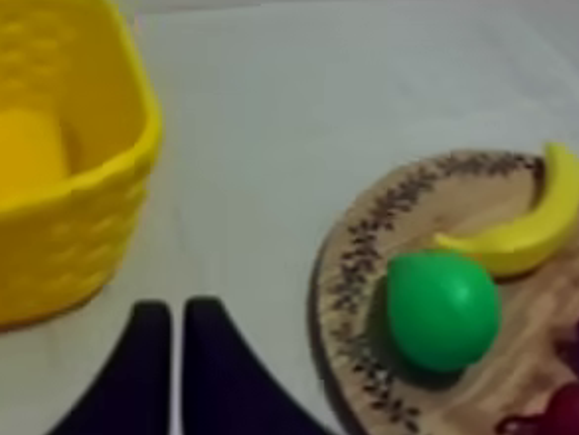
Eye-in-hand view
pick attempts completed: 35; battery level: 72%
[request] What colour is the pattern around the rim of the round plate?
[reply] It's a dark brown or blackish colour.
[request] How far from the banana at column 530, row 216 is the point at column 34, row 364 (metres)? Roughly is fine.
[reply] 0.34
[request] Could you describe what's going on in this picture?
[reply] A pale surface holds a yellow basket on the left and a round wooden plate with a dark leafy border on the right. On the plate are a toy-like banana, a rounded green object and some dark red items that are partly cut off. The dark tips of a gripper reach in from the bottom edge.
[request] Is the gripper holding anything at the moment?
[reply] No, it doesn't appear to be holding or touching anything.
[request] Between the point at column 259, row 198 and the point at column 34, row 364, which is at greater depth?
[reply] point at column 259, row 198
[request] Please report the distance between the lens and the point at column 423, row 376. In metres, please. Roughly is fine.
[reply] 0.44
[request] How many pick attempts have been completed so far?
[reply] 35 pick attempts
